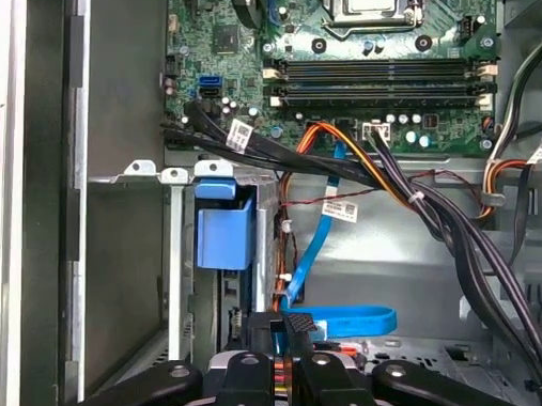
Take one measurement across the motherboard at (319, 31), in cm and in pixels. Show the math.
Real size ≈ 24.6 cm
Endpoints: (168, 31), (496, 31)
Apparent size = 496 - 168 = 328 px
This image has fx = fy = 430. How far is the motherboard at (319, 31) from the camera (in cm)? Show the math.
Depth = focal length · real size / apparent size = 430 · 24.6 / 328 = 32.2 cm
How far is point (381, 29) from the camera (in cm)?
31.3
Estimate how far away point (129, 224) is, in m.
0.286
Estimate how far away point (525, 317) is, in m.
0.203
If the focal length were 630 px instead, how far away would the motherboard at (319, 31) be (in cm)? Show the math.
Depth = focal length · real size / apparent size = 630 · 24.6 / 328 = 47.2 cm
